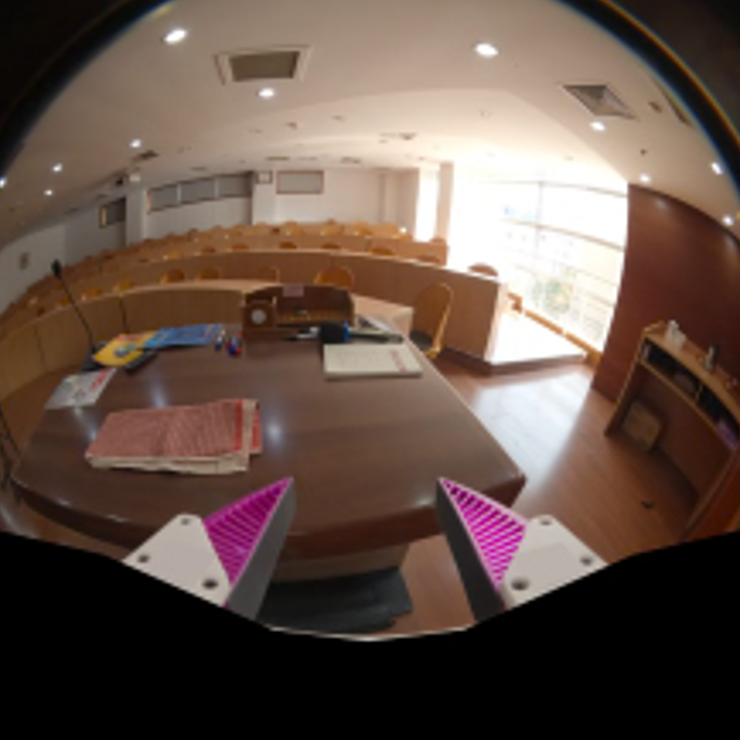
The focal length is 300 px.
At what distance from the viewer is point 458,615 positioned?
3.008 ft

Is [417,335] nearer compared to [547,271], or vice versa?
[417,335]

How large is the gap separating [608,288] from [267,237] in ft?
16.763

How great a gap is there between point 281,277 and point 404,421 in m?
3.226

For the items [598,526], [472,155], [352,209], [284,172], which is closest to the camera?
[598,526]

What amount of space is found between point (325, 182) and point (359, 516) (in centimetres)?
784.7

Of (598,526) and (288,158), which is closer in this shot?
(598,526)

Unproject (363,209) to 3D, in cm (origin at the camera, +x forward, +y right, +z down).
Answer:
(698.4, -17.3, -416.9)

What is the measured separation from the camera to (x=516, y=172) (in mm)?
3816

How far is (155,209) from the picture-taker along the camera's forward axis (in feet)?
16.967

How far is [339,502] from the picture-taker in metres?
0.418

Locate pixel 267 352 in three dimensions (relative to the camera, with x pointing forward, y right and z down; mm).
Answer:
(846, -301, -51)

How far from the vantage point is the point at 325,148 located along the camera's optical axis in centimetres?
397.7

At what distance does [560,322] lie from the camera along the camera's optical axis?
400.0 centimetres

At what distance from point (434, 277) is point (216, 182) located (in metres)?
6.393

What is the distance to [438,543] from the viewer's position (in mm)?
1288

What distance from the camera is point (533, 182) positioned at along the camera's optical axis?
3.661 metres

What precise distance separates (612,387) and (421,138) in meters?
3.908

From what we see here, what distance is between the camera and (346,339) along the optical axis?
92.3 cm

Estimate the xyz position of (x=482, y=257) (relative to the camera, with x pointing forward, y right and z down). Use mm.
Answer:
(5380, 2252, -2251)

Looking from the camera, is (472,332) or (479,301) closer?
(479,301)

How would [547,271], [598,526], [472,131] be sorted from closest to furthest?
[598,526], [472,131], [547,271]

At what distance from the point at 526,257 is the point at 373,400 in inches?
198.75
